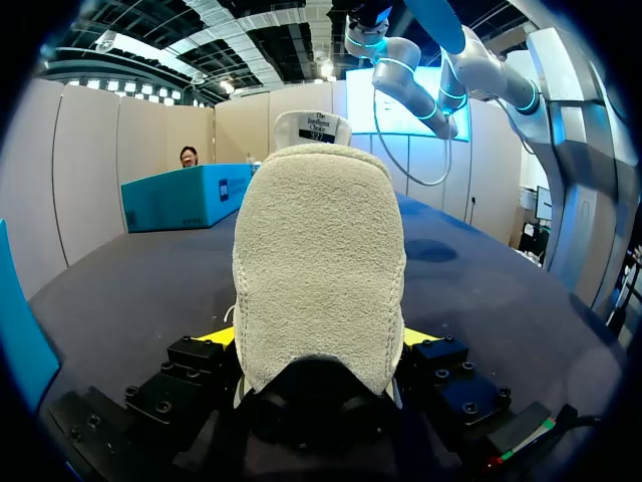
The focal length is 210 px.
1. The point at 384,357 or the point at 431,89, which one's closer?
The point at 384,357
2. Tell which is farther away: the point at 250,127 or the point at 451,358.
The point at 250,127
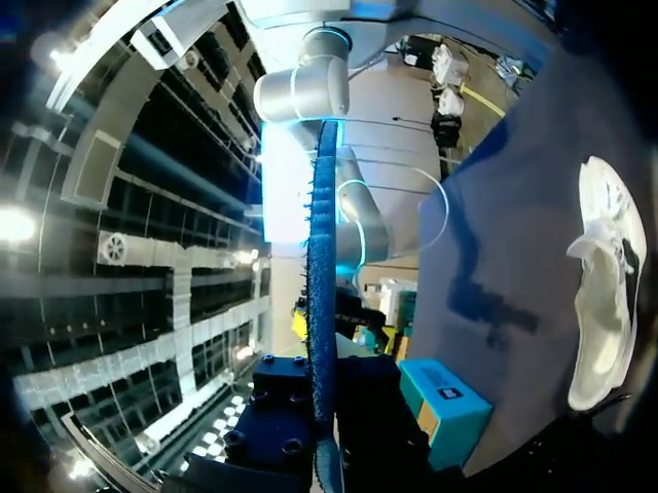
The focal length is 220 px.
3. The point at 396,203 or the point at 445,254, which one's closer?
The point at 445,254
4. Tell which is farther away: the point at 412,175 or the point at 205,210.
The point at 205,210
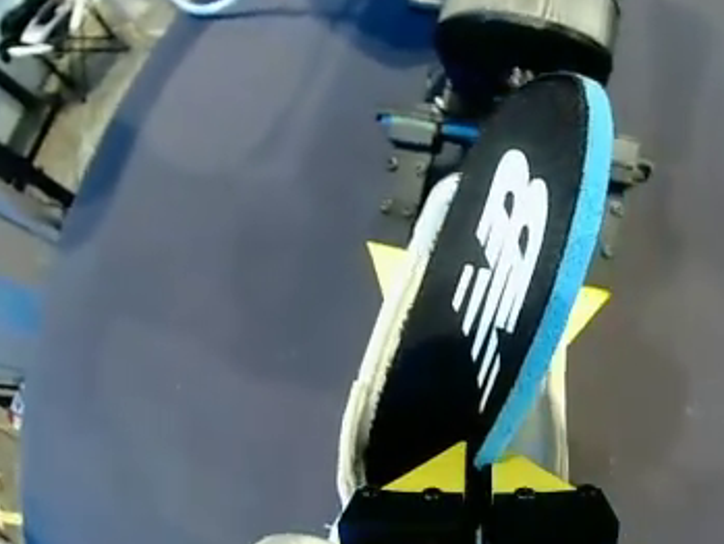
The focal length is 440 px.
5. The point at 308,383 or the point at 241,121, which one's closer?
The point at 308,383
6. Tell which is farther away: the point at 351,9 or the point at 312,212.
The point at 351,9
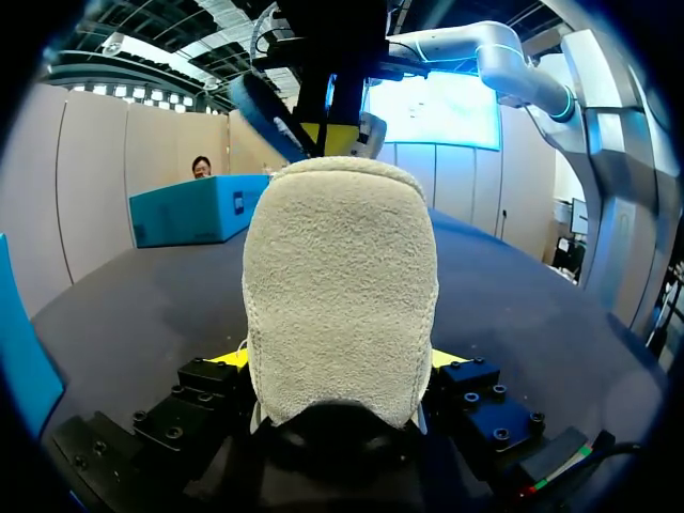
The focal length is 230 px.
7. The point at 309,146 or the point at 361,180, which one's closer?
The point at 361,180
